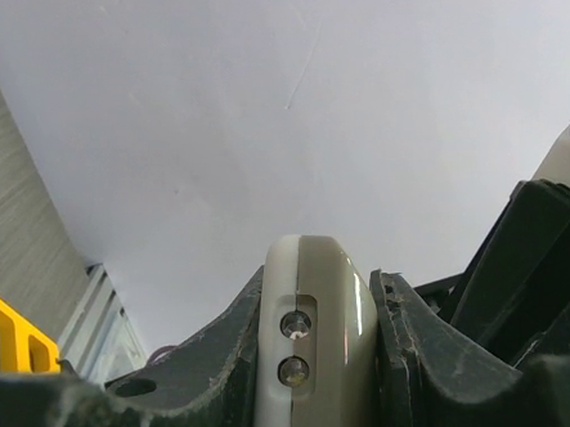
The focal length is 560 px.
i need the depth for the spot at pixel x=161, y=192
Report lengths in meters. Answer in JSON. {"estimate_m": 0.749}
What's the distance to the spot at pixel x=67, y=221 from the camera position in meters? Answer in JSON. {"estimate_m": 0.732}
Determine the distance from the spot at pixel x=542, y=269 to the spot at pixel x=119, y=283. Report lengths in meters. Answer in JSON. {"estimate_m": 0.671}
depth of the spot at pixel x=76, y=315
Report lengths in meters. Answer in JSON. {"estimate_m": 0.661}
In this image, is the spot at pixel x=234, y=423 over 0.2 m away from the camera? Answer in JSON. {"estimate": false}
